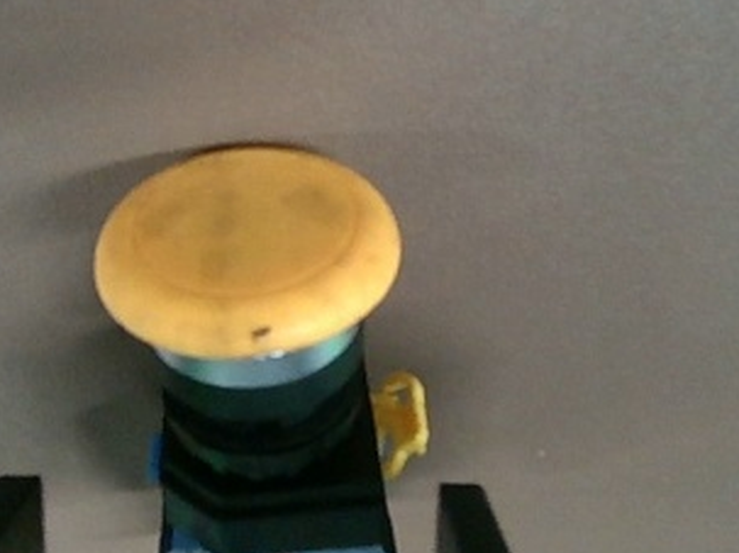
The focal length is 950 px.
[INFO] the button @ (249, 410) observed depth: 124 millimeters
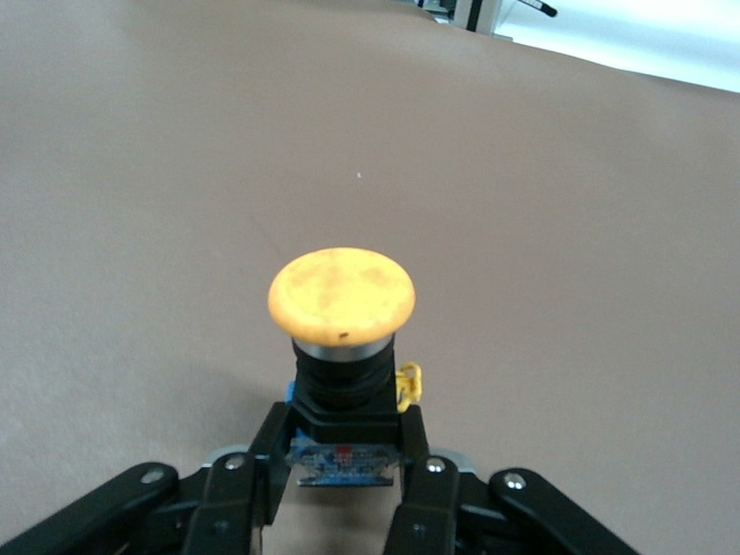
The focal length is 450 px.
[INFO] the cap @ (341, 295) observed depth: 119 millimeters
